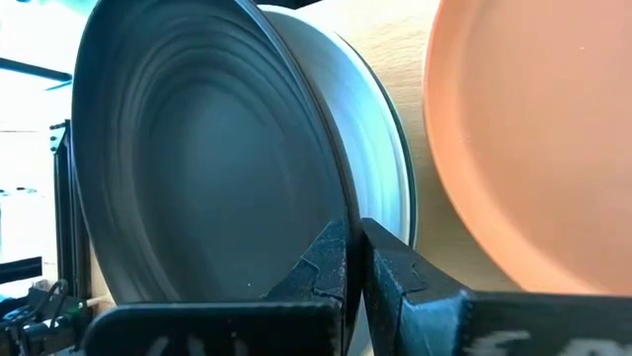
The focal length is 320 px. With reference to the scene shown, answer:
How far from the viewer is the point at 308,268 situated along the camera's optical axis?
70mm

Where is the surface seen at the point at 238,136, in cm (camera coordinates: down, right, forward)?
(-2.0, -4.1, 15.8)

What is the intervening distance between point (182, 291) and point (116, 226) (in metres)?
0.063

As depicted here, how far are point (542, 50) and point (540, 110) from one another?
23 mm

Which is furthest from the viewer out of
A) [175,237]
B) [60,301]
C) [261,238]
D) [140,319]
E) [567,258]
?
[60,301]

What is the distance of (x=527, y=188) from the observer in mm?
126

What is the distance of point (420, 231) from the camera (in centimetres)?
16.4

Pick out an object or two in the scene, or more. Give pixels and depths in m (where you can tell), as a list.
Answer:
- grey-green plate (387, 159)
- peach plate (533, 139): 0.129 m

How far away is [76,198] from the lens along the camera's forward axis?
579 mm

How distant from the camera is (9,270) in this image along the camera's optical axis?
1.060 meters

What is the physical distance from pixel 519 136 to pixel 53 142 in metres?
0.748

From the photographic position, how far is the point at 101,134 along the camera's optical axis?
0.649 feet

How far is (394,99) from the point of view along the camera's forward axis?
0.169 meters

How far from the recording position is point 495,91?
132mm

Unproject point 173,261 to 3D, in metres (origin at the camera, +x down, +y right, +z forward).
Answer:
(0.052, -0.092, 0.198)

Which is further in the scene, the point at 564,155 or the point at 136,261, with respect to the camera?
the point at 136,261

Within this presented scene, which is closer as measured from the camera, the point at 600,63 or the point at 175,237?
the point at 600,63

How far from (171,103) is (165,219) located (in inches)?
2.82
